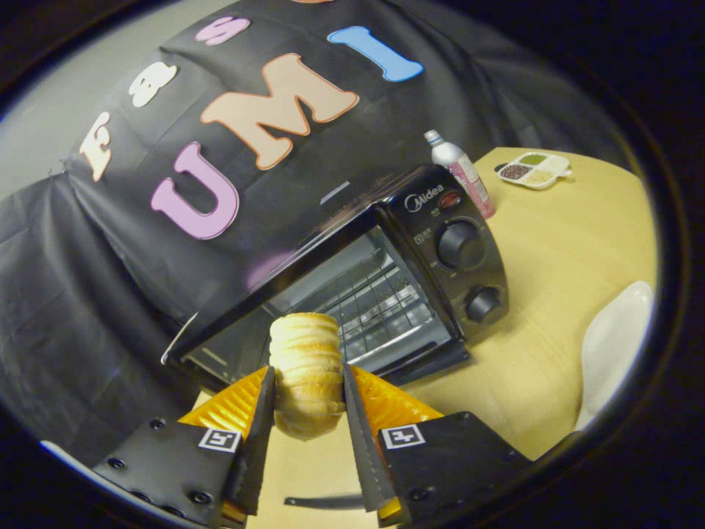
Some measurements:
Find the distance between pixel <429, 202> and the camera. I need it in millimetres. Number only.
143

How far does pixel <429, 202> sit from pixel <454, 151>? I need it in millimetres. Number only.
287

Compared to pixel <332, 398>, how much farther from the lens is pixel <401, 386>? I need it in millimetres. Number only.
117

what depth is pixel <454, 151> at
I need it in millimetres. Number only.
335

